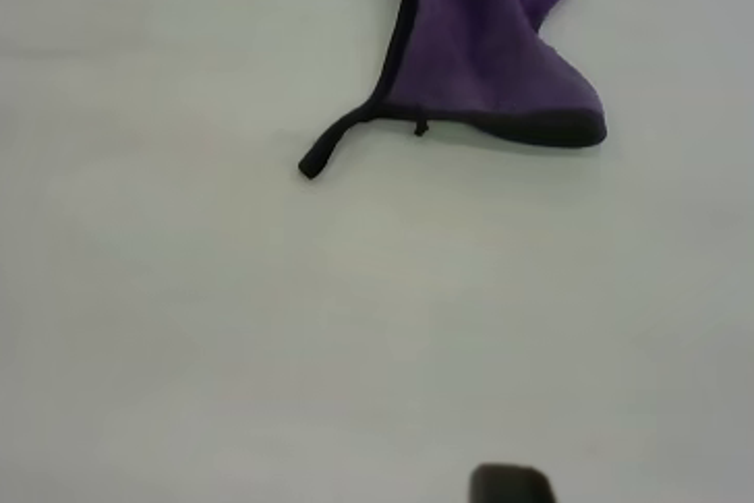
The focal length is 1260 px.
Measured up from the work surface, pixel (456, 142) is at 0 cm.
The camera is 47 cm above the work surface.
